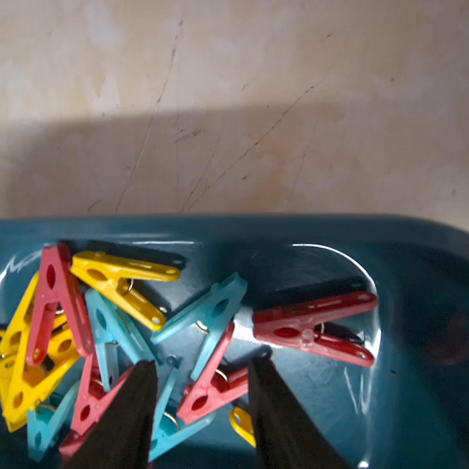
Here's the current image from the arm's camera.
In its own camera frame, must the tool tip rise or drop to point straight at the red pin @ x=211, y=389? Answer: Down
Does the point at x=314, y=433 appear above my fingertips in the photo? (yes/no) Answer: No
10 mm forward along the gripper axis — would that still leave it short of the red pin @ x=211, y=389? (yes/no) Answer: Yes
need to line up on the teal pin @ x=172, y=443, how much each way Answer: Left by 15 mm, down by 72 mm
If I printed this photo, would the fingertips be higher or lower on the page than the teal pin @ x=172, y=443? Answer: Higher
